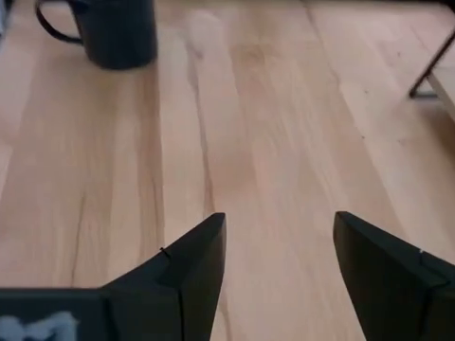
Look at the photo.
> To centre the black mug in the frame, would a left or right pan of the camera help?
left
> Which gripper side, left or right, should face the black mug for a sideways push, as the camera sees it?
left
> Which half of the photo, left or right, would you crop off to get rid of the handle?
left
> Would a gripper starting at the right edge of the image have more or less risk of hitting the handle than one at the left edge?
less
